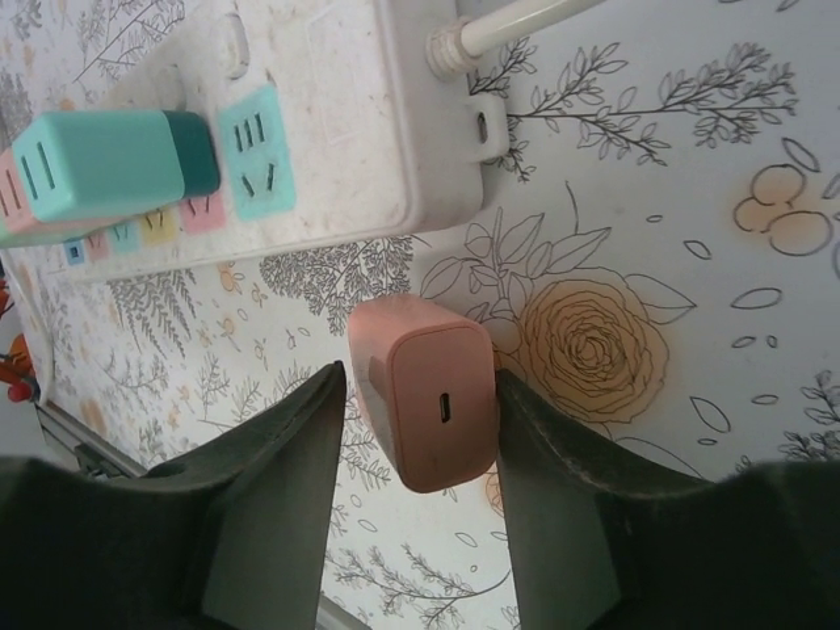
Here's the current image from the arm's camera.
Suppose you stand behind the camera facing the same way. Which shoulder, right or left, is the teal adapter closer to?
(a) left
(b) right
a
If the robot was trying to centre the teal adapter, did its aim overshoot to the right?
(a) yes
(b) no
a
